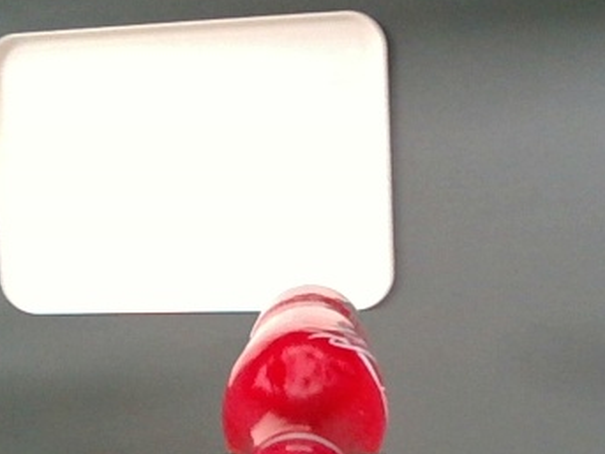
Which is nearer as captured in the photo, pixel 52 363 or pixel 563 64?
pixel 563 64

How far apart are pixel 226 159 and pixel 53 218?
0.179 m

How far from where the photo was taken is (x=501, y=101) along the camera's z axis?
59.5cm

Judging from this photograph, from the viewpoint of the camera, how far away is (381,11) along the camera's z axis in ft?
1.990

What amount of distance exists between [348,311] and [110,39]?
1.520ft

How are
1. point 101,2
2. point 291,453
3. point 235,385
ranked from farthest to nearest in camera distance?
point 101,2 > point 235,385 > point 291,453

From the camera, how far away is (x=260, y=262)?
0.634 metres

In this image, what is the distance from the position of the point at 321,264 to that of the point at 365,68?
0.180 metres

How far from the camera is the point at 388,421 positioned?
24.66 inches

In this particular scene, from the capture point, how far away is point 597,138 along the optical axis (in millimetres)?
585

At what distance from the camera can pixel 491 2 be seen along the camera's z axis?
592 mm

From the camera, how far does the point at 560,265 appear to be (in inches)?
23.45

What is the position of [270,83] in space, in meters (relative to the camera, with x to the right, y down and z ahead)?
(-0.028, -0.129, 0.623)

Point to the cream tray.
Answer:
(191, 161)

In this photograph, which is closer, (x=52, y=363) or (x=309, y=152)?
(x=309, y=152)

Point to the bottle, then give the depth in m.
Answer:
(307,393), 0.178 m

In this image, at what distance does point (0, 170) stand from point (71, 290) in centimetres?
13.4

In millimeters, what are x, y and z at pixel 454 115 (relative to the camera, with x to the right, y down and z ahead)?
(134, -98, 602)

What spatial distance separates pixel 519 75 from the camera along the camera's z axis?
0.592 metres
